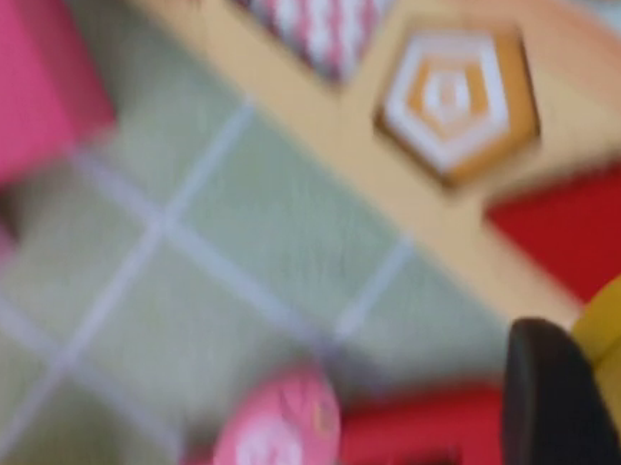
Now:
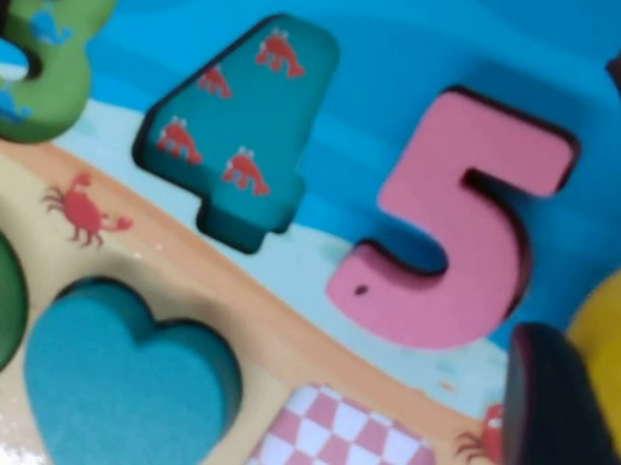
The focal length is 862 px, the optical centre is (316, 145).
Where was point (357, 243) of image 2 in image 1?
out of view
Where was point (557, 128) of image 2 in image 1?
out of view
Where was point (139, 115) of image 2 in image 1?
out of view
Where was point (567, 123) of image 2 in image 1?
out of view
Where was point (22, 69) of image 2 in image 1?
out of view
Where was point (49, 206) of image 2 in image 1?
out of view
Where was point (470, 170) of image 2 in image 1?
out of view
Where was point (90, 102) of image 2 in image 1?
out of view
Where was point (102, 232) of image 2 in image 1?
out of view
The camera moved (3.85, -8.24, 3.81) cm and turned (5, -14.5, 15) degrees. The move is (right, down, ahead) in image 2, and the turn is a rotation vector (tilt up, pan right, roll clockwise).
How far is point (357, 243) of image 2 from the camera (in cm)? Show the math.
Same point in image 1: out of view, so can't triangulate
Estimated depth ≈ 13.8 cm
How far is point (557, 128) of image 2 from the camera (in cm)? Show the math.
Same point in image 1: out of view, so can't triangulate
Estimated depth ≈ 12.8 cm
